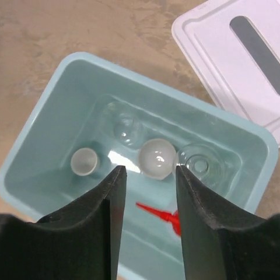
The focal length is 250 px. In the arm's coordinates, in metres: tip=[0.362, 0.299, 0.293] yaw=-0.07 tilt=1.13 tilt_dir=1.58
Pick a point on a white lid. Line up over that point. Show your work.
White lid: at (266, 64)
Spot straight below the gripper: (180, 190)
Error right in the image ~ 0.150 m
Error up in the image ~ 0.206 m
Image right, in the arm's axes = (cos(yaw), sin(yaw)) = (cos(-0.07), sin(-0.07)) = (0.998, -0.070)
Image up, in the arm's axes = (-sin(yaw), cos(yaw)) = (0.070, 0.998)
Move = error right * image right + error up * image up = 0.150 * (0.998, -0.070) + 0.206 * (0.070, 0.998) = (0.164, 0.195) m
Goal = tip + move = (0.362, 0.299) + (0.164, 0.195) = (0.526, 0.494) m
Length of the move = sqrt(0.164**2 + 0.195**2) = 0.255 m
Lined up before the move (within 0.02 m)? 0.255 >= 0.02, so no
